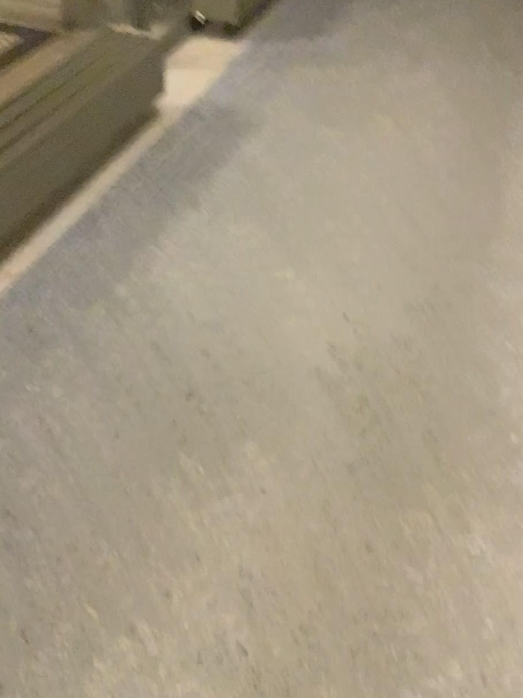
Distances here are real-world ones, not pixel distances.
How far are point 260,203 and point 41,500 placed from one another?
1370mm

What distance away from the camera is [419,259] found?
273 centimetres

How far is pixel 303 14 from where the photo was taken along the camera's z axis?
4.44m

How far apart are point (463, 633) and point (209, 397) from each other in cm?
81

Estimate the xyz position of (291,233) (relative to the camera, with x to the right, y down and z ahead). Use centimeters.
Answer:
(9, -36, 281)

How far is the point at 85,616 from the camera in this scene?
67.0 inches

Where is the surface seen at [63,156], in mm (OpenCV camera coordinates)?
(-562, -547, 2573)

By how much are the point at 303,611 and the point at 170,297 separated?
1.05 metres

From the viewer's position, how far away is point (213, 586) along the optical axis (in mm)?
1765

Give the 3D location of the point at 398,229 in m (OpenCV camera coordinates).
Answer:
(0.44, -0.38, 2.86)

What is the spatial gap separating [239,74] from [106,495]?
238 cm

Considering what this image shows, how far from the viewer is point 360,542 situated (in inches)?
73.3

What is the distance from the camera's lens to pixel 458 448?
2.09m

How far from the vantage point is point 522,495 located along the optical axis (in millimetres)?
1983

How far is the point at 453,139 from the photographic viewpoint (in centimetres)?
344

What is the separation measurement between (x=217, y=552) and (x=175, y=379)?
53cm

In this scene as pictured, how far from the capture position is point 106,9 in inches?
157
